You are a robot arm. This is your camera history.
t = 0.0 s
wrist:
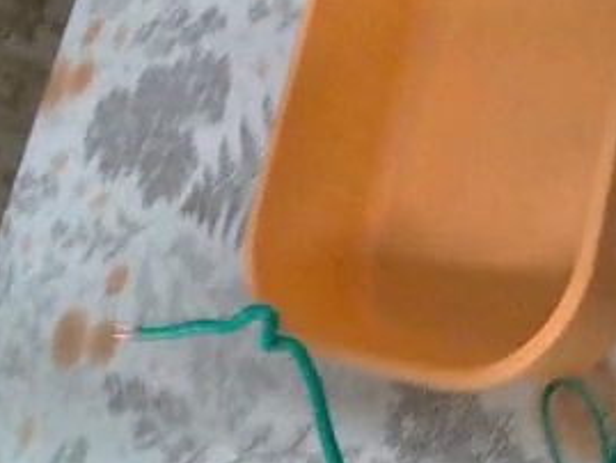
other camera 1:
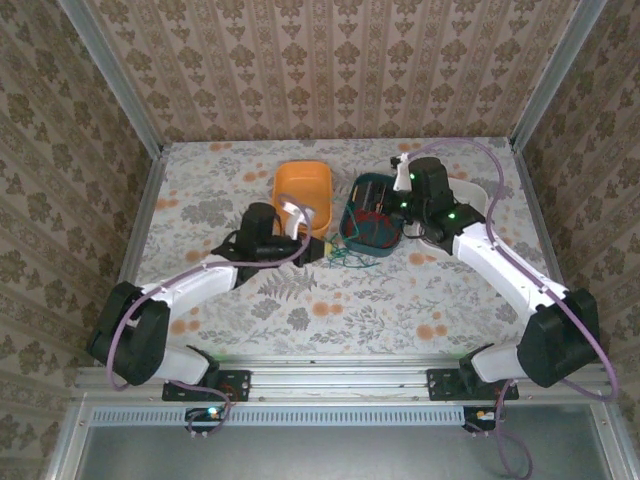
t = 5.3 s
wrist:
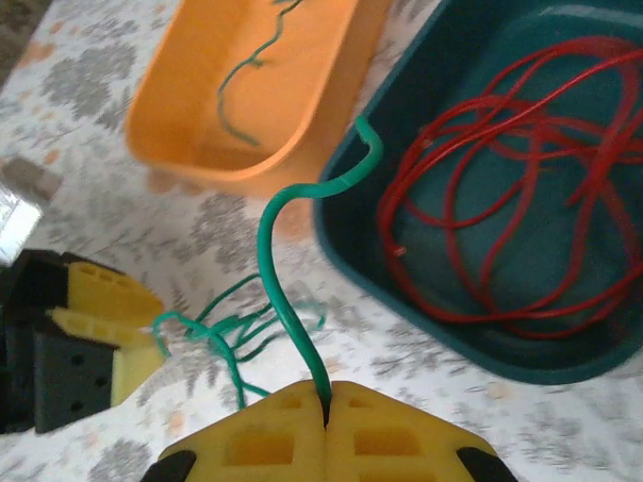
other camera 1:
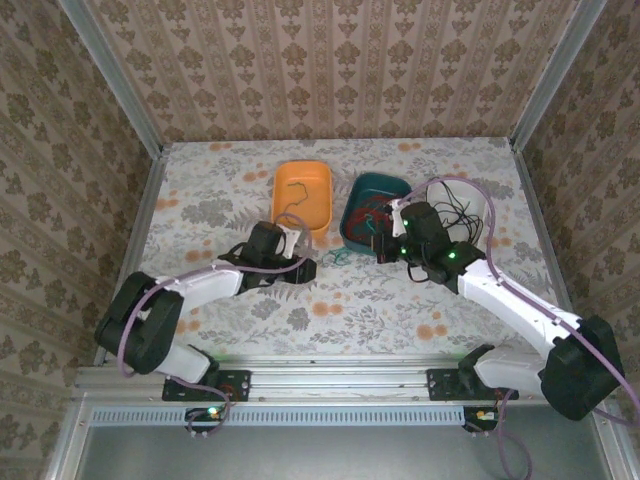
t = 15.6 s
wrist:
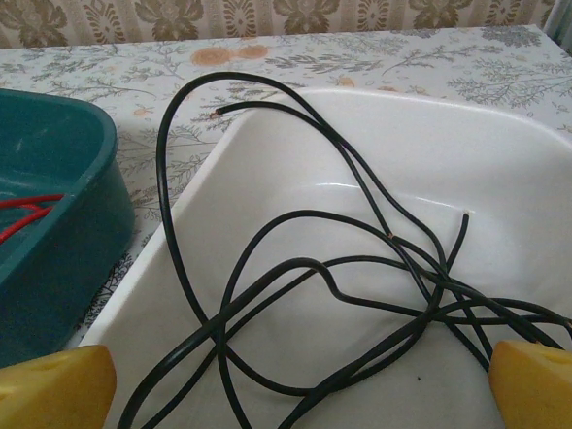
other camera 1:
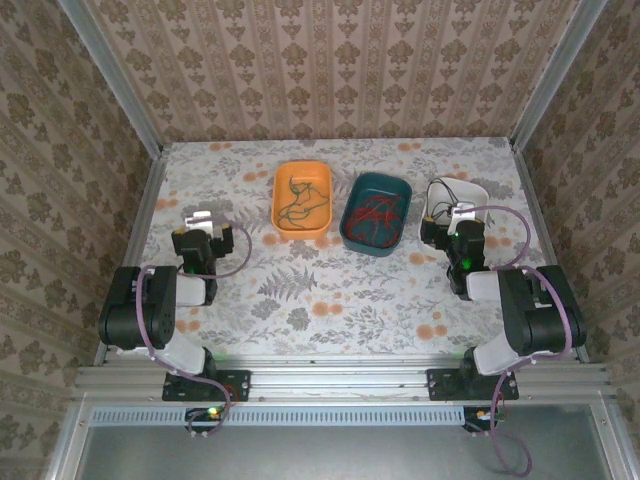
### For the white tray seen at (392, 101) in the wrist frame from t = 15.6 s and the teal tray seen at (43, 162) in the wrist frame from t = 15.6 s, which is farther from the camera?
teal tray

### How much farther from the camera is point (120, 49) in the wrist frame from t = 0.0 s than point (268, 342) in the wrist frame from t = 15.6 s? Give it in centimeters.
46.8

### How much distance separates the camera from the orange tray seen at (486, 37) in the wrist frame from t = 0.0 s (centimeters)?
40.3

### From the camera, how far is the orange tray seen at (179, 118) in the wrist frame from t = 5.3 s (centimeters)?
34.9

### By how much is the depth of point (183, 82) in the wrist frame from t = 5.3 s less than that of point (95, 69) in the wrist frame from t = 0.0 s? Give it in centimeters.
31.0

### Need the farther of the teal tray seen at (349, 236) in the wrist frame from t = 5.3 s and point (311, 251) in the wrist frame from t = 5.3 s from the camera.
point (311, 251) in the wrist frame from t = 5.3 s

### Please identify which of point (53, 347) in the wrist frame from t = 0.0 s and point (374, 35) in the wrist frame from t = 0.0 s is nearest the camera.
point (374, 35) in the wrist frame from t = 0.0 s

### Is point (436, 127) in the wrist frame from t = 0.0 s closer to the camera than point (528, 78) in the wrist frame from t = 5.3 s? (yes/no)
No

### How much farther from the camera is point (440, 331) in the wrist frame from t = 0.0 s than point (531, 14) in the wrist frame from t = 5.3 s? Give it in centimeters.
10.1

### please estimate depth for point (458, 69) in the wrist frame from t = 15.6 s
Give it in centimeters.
33.6

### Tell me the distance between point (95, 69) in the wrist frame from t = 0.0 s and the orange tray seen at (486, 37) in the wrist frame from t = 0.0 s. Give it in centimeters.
35.0

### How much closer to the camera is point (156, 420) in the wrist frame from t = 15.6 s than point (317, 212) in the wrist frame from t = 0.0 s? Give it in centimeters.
26.0

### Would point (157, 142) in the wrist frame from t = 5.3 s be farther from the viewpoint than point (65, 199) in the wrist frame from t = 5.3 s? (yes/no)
No

